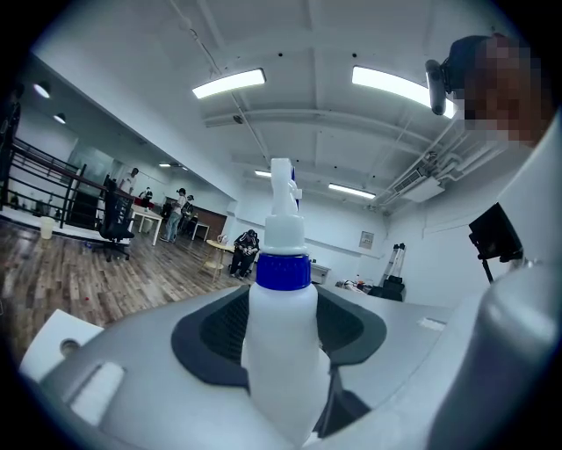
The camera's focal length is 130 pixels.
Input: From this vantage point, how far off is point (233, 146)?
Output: 11.7 feet
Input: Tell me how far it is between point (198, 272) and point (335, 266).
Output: 12.6 feet
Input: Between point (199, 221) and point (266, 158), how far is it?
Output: 14.1 feet
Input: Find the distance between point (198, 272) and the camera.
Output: 7.8 feet
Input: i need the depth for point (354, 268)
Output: 12.7 feet
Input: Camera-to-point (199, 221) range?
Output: 18.1 feet
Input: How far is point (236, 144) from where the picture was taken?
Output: 11.4 feet
